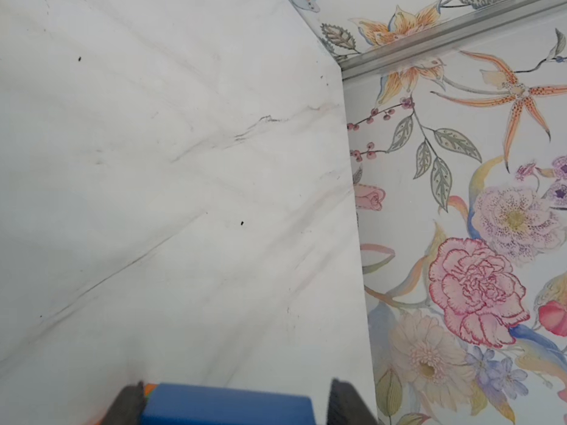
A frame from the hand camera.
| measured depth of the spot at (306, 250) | 52.5 cm |
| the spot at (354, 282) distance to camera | 65.7 cm |
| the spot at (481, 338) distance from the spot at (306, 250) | 34.0 cm |
